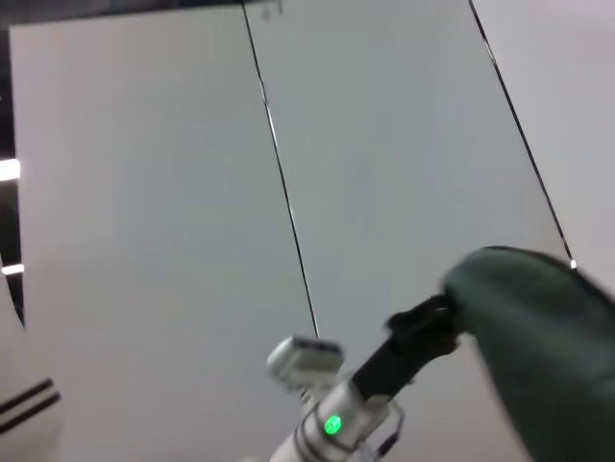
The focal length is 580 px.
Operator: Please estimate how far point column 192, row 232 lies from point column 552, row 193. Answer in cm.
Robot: 52.1
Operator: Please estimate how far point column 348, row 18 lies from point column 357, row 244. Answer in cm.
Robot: 39.2
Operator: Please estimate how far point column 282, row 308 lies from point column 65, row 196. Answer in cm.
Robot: 35.3
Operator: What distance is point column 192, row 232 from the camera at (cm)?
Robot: 83.5
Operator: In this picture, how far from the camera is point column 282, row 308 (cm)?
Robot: 80.8
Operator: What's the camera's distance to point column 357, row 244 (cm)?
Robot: 83.7
